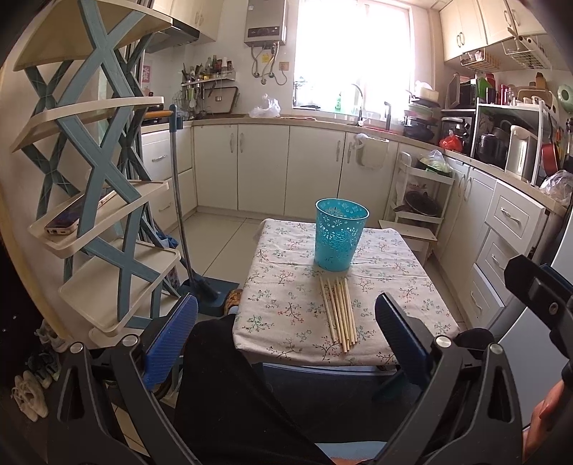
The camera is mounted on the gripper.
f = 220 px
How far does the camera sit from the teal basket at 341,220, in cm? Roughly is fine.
48 cm
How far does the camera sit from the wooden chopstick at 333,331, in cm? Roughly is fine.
38 cm
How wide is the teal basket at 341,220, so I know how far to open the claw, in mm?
112 mm
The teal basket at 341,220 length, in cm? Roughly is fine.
20 cm
